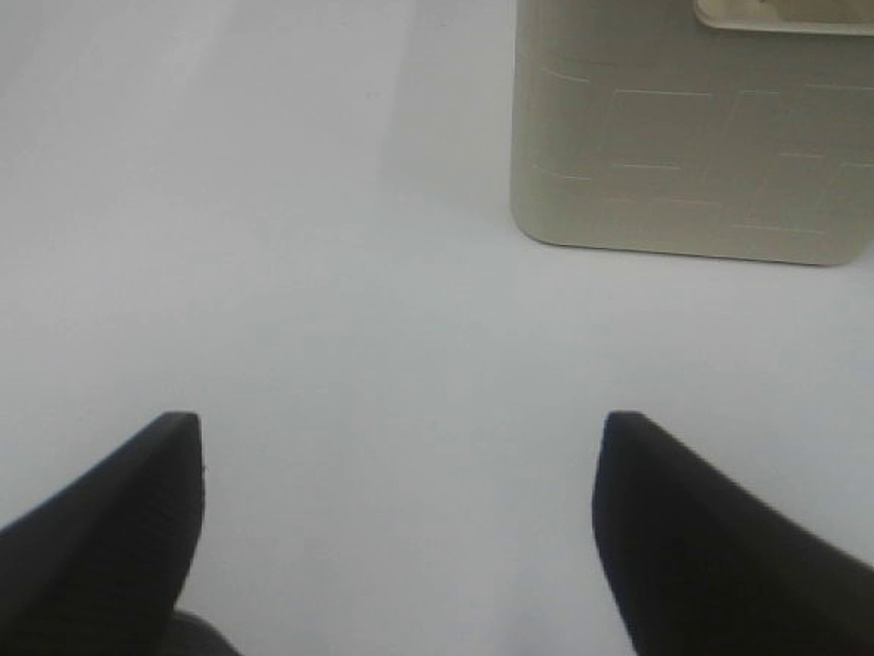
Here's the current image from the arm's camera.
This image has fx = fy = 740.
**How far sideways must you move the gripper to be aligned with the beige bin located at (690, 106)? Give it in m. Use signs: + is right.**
+0.146

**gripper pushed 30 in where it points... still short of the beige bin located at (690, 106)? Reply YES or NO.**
NO

